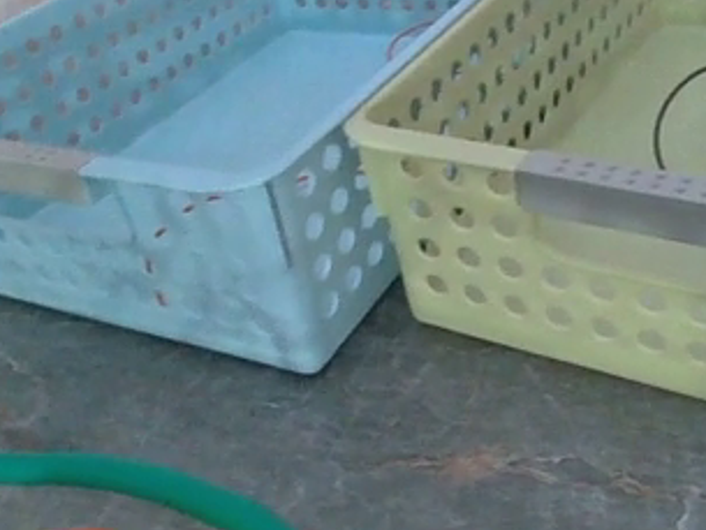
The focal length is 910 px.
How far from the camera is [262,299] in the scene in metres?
0.285

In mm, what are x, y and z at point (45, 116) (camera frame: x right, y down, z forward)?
(-142, -68, 428)

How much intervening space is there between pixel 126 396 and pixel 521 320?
0.138 m

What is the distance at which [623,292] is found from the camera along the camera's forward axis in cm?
25.2

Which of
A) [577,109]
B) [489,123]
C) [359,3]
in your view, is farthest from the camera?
[359,3]

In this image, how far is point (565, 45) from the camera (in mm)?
391

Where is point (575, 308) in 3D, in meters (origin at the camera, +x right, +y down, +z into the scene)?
(0.067, 0.013, 0.267)

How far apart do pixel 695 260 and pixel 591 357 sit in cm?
5.8

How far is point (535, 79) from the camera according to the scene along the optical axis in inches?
14.78

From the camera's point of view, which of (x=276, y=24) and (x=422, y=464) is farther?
(x=276, y=24)

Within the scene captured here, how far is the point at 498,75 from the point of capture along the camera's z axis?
13.71 inches

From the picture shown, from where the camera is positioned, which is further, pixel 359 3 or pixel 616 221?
pixel 359 3

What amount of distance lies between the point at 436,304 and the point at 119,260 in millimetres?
108

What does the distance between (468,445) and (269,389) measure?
74 mm

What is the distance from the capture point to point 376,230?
31.1 cm

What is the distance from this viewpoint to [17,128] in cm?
41.6

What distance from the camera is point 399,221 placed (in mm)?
288
